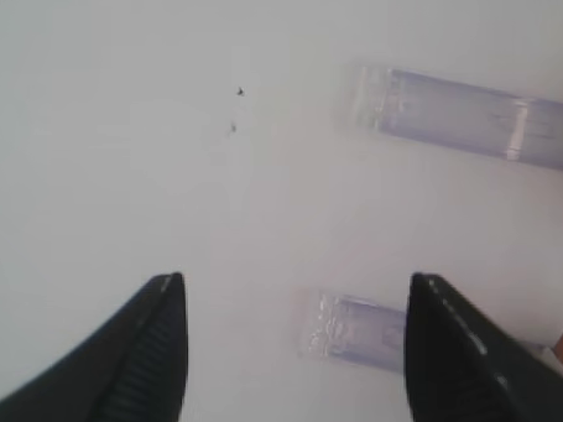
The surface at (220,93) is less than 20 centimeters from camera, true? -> no
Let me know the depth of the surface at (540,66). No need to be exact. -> Depth: 31 centimeters.
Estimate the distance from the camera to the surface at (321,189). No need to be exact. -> About 33 centimeters.
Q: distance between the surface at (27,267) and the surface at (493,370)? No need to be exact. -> Around 33 centimeters.
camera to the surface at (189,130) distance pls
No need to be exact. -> 33 centimeters from the camera.
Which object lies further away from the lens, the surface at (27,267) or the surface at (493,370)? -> The surface at (27,267) lies farther out.
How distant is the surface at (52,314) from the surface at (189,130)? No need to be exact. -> About 14 centimeters.
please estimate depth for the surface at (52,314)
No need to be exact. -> Maybe 36 centimeters.
